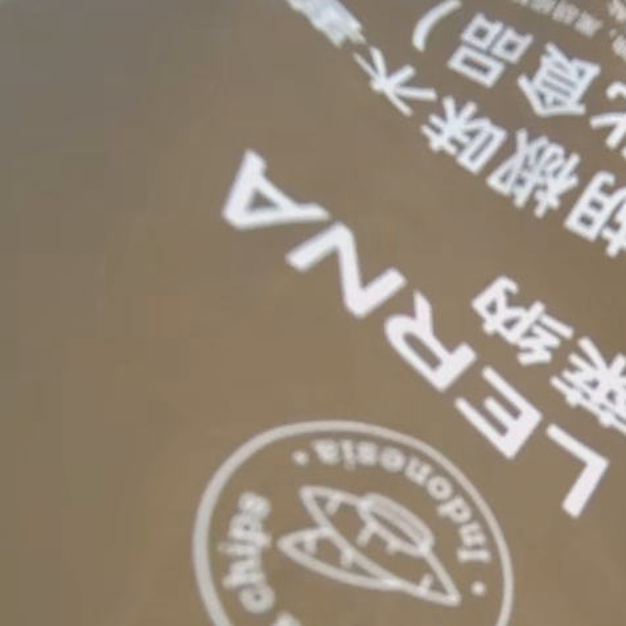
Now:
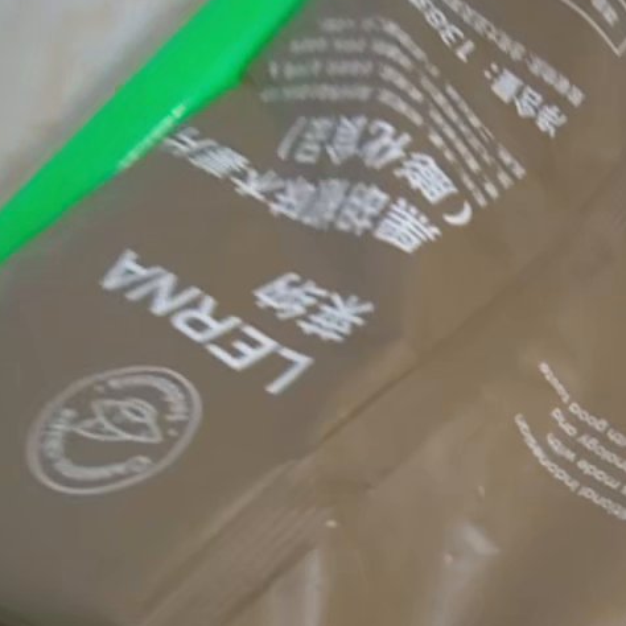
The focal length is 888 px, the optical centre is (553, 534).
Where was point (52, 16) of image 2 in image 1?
out of view
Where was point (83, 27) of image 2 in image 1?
out of view
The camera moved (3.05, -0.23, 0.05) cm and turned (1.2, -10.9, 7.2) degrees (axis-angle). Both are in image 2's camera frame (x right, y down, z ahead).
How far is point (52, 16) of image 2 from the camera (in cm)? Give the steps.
Match in image 1: out of view, so can't triangulate
Depth by eye ≈ 29.9 cm
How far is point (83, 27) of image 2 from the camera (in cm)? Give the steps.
Match in image 1: out of view, so can't triangulate
Depth by eye ≈ 30.0 cm
